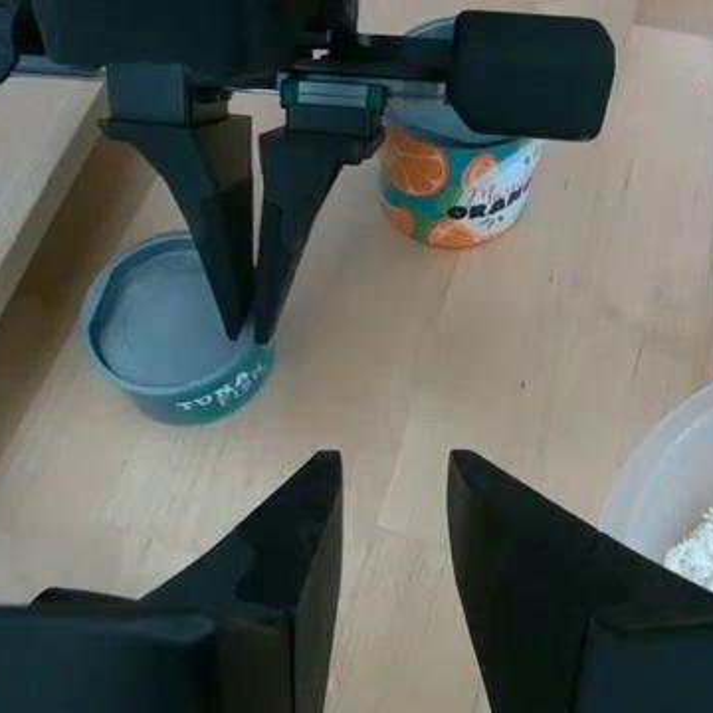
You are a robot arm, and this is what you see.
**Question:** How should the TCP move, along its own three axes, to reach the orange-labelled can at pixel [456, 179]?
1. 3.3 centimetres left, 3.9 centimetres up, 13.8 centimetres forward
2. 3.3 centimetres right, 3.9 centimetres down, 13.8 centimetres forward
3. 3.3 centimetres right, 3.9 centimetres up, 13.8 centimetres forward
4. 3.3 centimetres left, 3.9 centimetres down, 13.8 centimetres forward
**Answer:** 3

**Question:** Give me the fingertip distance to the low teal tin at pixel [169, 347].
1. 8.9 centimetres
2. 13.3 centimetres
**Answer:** 2

